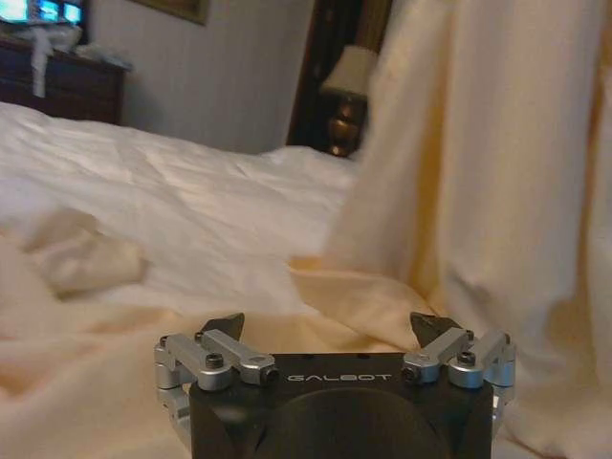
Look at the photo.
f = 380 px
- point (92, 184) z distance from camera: 59cm
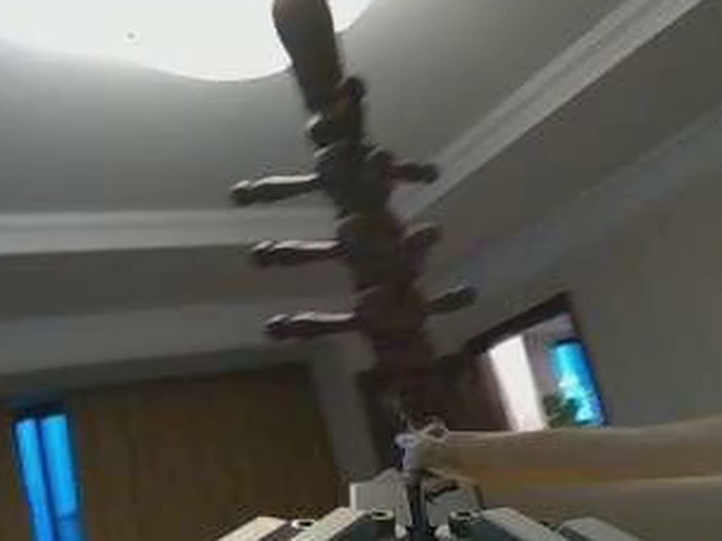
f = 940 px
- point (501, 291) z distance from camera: 532cm
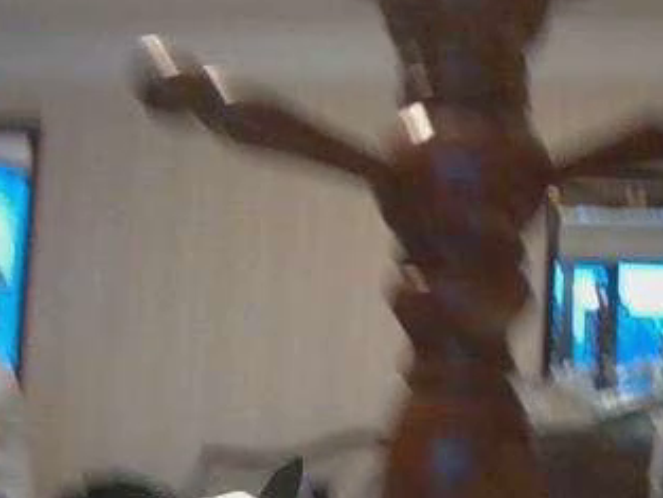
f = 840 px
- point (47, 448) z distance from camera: 396cm
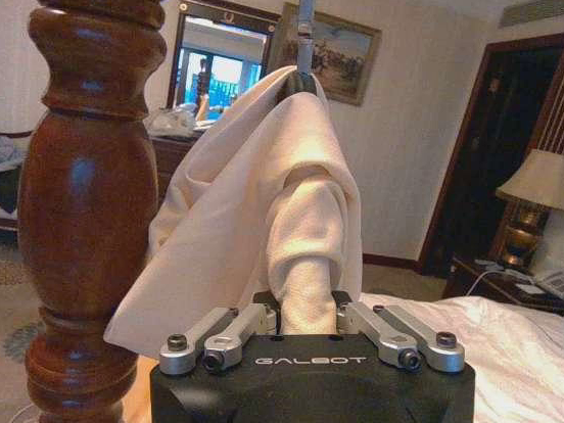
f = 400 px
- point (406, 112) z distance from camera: 353cm
